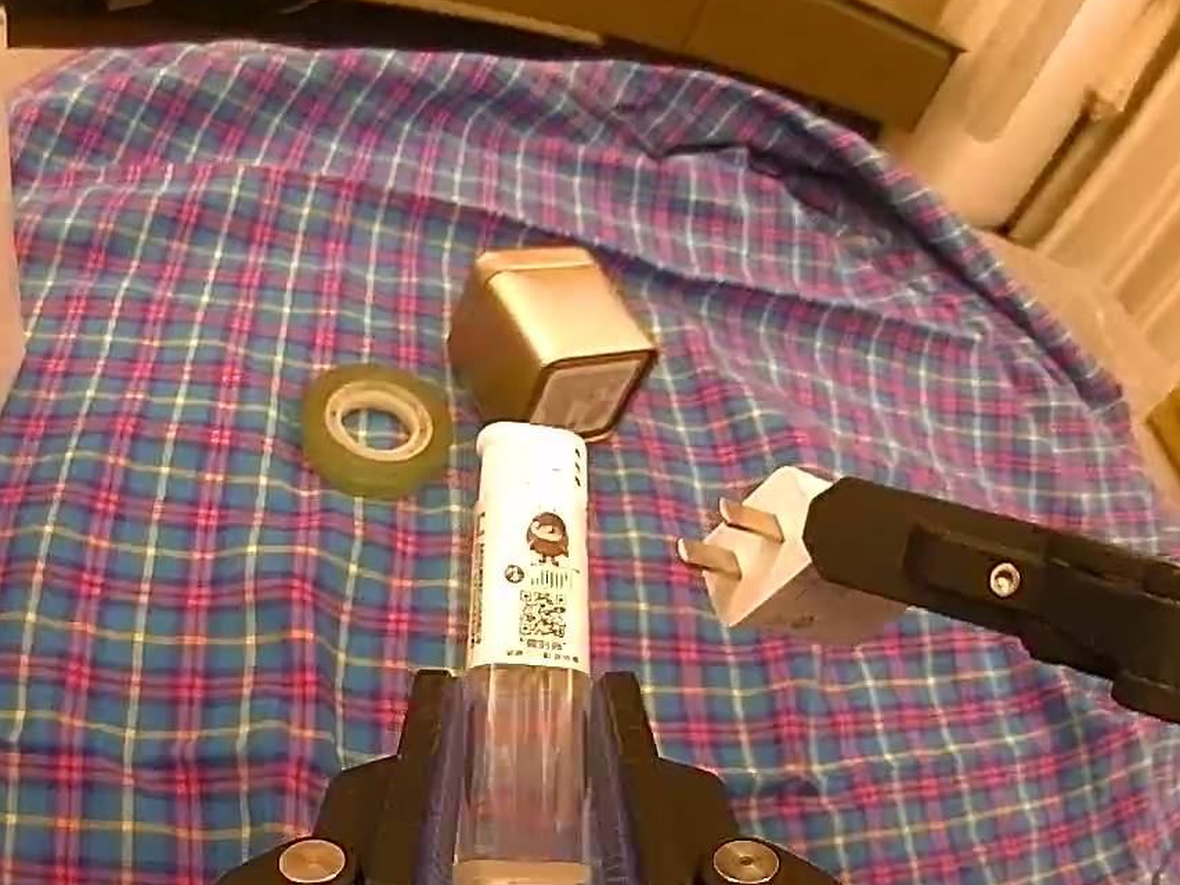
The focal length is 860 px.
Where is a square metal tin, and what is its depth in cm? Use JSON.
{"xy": [552, 340], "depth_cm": 25.7}
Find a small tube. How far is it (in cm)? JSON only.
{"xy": [526, 610], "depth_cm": 13.2}
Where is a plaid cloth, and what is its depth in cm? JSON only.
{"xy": [199, 610], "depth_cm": 21.5}
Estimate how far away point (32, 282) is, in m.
0.267
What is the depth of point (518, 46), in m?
1.474
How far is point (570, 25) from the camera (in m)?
1.325
